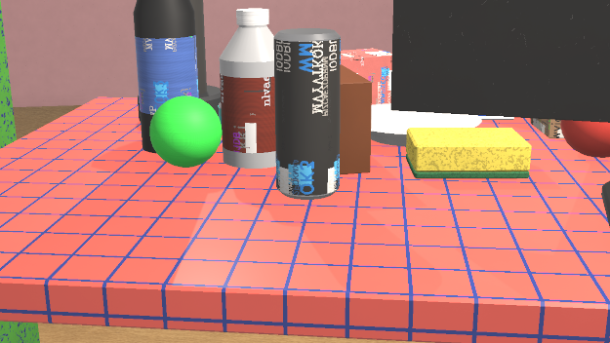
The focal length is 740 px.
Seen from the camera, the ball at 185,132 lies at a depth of 65.3 centimeters.
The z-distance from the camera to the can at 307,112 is 57.6 centimeters.
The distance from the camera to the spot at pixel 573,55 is 52.0 centimeters.
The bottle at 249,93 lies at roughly 66.5 centimeters from the camera.
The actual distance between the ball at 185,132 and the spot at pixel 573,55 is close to 32.7 centimeters.
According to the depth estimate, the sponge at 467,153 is 64.5 centimeters from the camera.
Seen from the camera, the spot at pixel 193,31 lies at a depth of 72.5 centimeters.
